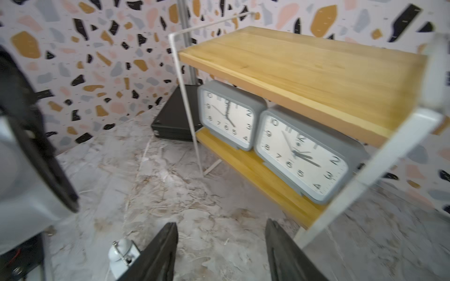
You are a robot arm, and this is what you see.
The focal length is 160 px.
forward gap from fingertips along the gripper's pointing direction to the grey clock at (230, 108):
244 mm
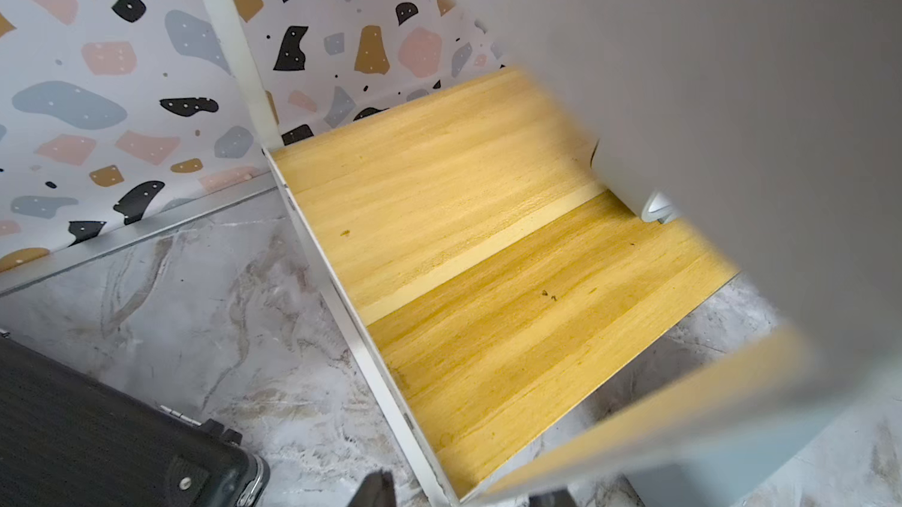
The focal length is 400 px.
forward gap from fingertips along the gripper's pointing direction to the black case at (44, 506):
78 mm
